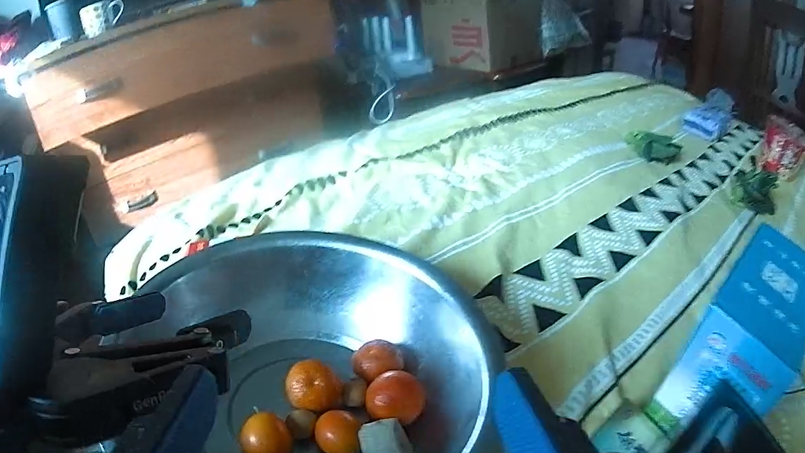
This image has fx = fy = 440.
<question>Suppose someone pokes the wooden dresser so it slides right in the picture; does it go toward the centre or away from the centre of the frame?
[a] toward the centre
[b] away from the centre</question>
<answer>a</answer>
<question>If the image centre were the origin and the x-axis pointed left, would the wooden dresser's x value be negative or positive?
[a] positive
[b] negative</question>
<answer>a</answer>
